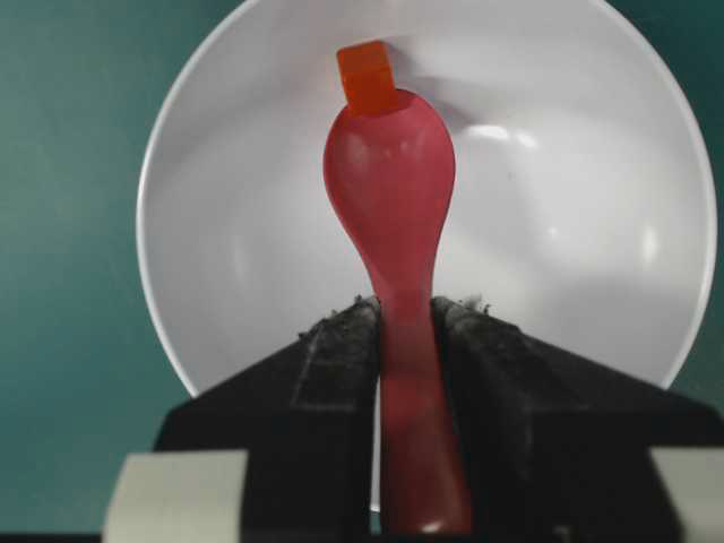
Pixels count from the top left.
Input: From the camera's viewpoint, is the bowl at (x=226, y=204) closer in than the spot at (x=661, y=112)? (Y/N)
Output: N
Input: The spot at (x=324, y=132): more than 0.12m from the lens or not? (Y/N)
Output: Y
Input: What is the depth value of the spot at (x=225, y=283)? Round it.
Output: 23cm
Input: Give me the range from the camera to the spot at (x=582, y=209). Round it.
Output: 23cm
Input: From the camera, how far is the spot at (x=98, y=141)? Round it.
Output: 27cm
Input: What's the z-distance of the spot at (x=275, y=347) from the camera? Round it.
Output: 23cm
